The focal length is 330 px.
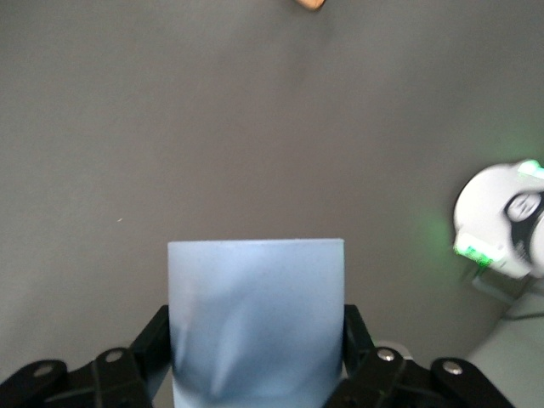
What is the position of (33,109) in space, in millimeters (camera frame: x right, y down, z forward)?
(-335, -134, 452)

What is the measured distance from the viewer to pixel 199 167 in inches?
19.71

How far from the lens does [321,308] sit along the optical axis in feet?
0.386

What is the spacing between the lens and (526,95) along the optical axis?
0.529 metres

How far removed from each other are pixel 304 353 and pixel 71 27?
0.512 metres

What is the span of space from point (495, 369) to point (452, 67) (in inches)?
23.76

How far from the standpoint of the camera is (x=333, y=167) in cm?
52.5

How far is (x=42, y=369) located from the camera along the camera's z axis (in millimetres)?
101

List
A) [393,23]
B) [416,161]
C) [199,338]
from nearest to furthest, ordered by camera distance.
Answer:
[199,338] < [393,23] < [416,161]

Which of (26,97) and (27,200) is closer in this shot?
(26,97)

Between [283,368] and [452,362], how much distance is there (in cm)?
5.4

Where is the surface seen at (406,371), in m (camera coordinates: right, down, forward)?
(0.042, 0.053, 0.104)

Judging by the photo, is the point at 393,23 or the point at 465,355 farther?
the point at 465,355

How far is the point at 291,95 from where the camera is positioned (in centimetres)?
48.8

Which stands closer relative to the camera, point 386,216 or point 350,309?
point 350,309

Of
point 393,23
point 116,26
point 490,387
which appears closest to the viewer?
point 490,387

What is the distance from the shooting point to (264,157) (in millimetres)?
508

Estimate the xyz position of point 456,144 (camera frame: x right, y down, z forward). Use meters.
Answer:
(0.299, -0.101, 0.538)

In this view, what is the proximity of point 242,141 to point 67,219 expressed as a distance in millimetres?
293

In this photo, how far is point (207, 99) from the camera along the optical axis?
47.6 cm

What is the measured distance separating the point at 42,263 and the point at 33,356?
17.5 cm

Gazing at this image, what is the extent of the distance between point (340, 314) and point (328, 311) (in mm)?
11

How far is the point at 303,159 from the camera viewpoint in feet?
1.691
